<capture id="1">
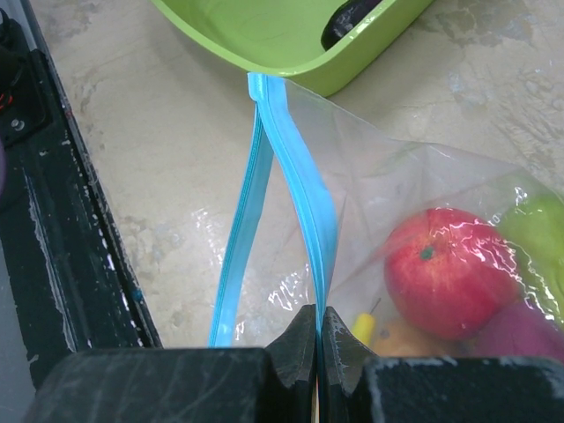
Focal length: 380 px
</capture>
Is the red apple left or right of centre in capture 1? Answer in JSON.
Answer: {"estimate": "right"}
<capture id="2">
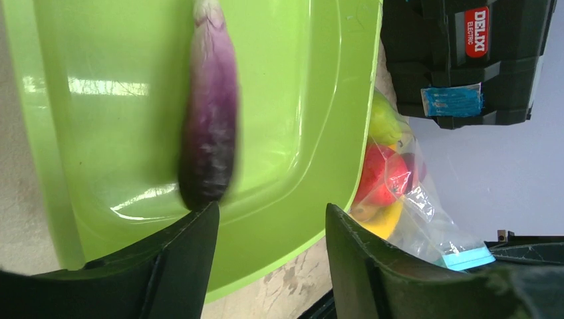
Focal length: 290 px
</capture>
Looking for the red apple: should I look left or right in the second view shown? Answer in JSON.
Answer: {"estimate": "right"}
